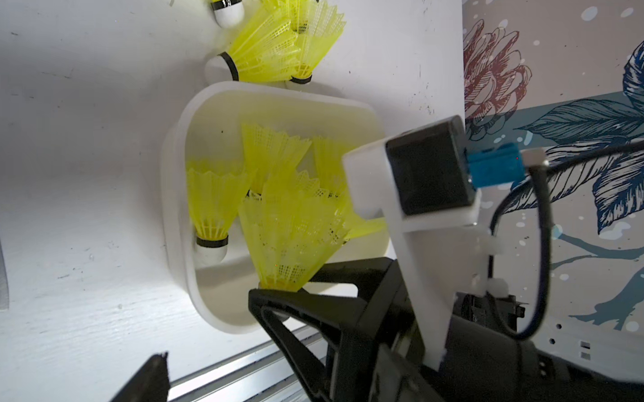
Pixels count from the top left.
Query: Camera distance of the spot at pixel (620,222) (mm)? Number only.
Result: 653
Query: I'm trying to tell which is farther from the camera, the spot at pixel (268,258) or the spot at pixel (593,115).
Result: spot at pixel (593,115)
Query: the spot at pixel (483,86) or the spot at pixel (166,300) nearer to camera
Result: spot at pixel (166,300)
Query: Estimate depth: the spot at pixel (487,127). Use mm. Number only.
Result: 781
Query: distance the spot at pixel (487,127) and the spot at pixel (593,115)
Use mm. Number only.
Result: 174
